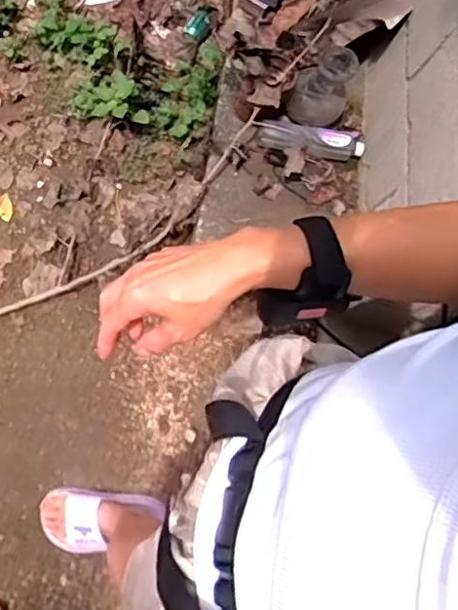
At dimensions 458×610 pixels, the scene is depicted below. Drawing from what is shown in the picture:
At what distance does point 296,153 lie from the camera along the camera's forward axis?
1.380 m

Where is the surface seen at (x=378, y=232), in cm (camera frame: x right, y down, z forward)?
(10.7, -5.7, 46.4)

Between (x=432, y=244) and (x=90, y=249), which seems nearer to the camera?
(x=432, y=244)

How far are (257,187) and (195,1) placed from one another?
0.902 meters

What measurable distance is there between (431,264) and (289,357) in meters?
0.225

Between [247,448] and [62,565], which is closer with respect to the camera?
[247,448]

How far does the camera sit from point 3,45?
1.621 metres

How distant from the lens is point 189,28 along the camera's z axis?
69.12 inches

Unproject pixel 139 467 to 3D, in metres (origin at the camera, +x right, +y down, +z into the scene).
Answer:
(-0.220, 0.358, 1.505)

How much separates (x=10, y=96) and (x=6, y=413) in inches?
35.06

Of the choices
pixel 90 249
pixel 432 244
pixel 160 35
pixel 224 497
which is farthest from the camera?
pixel 160 35

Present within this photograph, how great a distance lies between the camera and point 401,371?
0.338 meters

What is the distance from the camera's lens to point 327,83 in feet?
4.419

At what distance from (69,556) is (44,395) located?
13.12 inches

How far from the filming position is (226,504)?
1.766 ft

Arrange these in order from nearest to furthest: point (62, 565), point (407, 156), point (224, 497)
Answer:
point (224, 497) → point (407, 156) → point (62, 565)

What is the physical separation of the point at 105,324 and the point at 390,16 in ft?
3.683

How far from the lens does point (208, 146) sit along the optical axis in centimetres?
138.2

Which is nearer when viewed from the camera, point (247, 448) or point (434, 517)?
point (434, 517)

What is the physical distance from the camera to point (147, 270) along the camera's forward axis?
49.3 centimetres

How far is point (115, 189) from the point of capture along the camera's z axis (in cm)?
162.2

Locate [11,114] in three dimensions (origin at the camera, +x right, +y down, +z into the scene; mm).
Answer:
(-638, -552, 1605)

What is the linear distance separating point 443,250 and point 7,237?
1.307 meters
